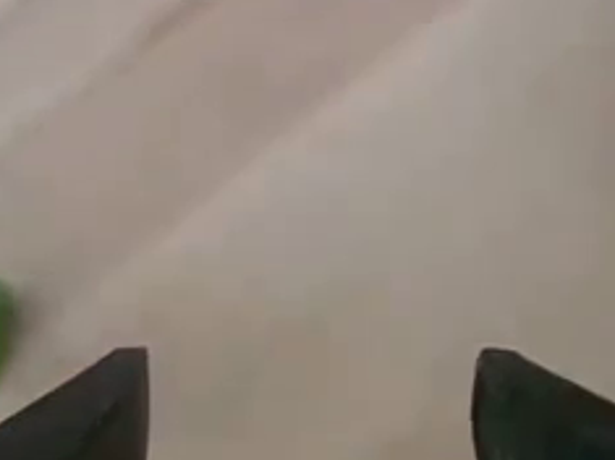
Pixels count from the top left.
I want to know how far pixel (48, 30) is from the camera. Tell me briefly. I'd estimate 9.9 inches.
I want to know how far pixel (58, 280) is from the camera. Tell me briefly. I'd estimate 9.6 inches.
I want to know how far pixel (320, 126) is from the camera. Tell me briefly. I'd estimate 10.3 inches.
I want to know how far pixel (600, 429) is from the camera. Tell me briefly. I'd estimate 3.3 inches.
